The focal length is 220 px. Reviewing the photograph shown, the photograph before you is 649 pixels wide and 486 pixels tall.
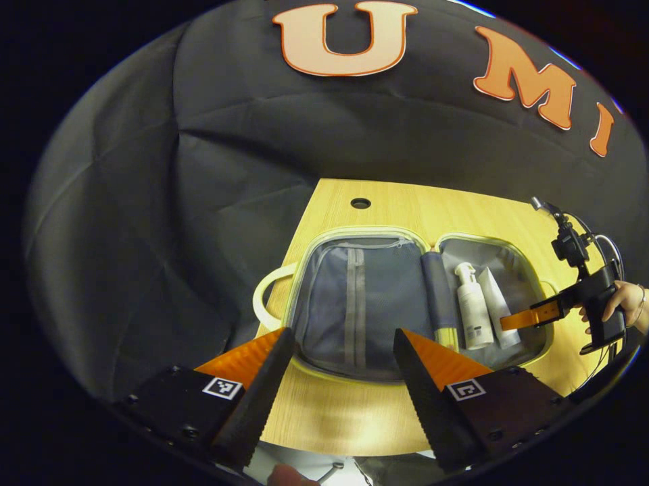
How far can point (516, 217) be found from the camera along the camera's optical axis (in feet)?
1.691

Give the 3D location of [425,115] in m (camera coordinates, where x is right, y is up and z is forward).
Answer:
(0.247, 0.373, 0.416)

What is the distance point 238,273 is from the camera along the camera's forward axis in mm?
831

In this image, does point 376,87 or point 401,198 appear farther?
point 401,198

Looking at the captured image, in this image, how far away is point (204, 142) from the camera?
0.512 meters

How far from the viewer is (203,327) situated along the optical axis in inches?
29.25

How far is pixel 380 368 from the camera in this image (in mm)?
246

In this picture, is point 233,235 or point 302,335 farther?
point 233,235

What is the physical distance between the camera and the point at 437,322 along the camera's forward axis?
0.261 meters

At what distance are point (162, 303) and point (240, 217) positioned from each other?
440 millimetres

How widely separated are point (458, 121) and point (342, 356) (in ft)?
2.121

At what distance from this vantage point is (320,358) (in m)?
0.265

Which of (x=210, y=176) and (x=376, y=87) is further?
(x=210, y=176)

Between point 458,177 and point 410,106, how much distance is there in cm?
30.7

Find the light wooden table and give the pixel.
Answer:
(345, 418)

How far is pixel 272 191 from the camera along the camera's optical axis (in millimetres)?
706

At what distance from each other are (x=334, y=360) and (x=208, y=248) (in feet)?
2.111

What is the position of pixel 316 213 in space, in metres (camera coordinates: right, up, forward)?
(-0.022, 0.092, 0.592)
